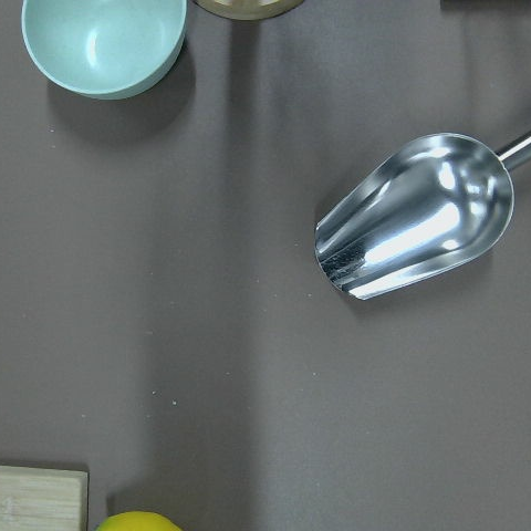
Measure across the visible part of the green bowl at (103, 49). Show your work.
Real size ≈ 12.2 cm
Opposite edges: (28, 49), (179, 49)
Apparent size = 179 - 28 = 151 px
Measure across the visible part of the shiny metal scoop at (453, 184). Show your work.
Real size ≈ 9.5 cm
Opposite edges: (433, 135), (482, 253)
Apparent size = √((482 - 433)² + (253 - 135)²) = 128 px
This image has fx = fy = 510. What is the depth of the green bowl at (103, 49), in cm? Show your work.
Distance from the camera = focal length · real size / apparent size = 510 · 12.2 / 151 = 41.2 cm
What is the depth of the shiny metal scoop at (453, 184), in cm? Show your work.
Distance from the camera = focal length · real size / apparent size = 510 · 9.5 / 128 = 37.9 cm
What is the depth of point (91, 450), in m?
0.431
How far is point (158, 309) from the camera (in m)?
0.434
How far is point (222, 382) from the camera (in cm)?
42.2
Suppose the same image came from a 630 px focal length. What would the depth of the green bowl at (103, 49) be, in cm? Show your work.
Distance from the camera = focal length · real size / apparent size = 630 · 12.2 / 151 = 50.9 cm
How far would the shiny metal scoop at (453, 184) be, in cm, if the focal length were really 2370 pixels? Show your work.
Distance from the camera = focal length · real size / apparent size = 2370 · 9.5 / 128 = 175.9 cm
